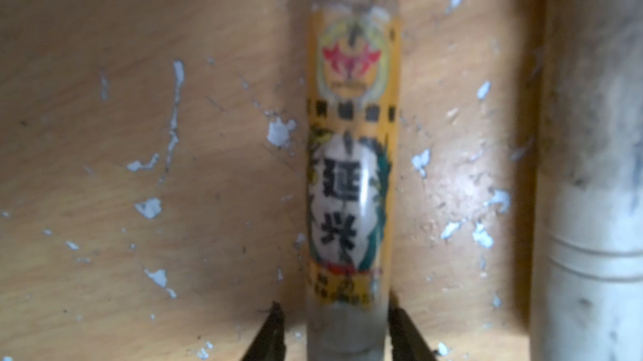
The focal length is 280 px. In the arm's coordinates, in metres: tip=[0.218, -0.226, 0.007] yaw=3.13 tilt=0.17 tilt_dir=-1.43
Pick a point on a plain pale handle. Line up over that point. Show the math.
Plain pale handle: at (607, 215)
Going straight down, the gripper lands at: (332, 322)
Gap right in the image ≈ 0.058 m
Gap up in the image ≈ 0.050 m
Image right, in the arm's axes = (cos(yaw), sin(yaw)) = (cos(3.13), sin(3.13)) = (-1.000, 0.012)
Image up, in the arm's axes = (-sin(yaw), cos(yaw)) = (-0.012, -1.000)
Move = gap right × image right + gap up × image up = 0.058 × (-1.000, 0.012) + 0.050 × (-0.012, -1.000) = (-0.059, -0.049) m
Goal = tip + move = (0.218, -0.226) + (-0.059, -0.049) = (0.159, -0.275) m
Distance to move = √((-0.059)² + (-0.049)²) = 0.077 m
Lined up already (within 0.02 m)? 0.077 ≥ 0.02, so no
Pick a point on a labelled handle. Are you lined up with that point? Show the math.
Labelled handle: at (350, 155)
Going straight down, the gripper lands at: (332, 322)
Gap right in the image ≈ 0.004 m
Gap up in the image ≈ 0.060 m
Image right, in the arm's axes = (cos(yaw), sin(yaw)) = (cos(3.13), sin(3.13)) = (-1.000, 0.012)
Image up, in the arm's axes = (-sin(yaw), cos(yaw)) = (-0.012, -1.000)
Move = gap right × image right + gap up × image up = 0.004 × (-1.000, 0.012) + 0.060 × (-0.012, -1.000) = (-0.005, -0.060) m
Goal = tip + move = (0.218, -0.226) + (-0.005, -0.060) = (0.213, -0.286) m
Distance to move = √((-0.005)² + (-0.060)²) = 0.060 m
Lined up (within 0.02 m)? 0.060 ≥ 0.02, so no
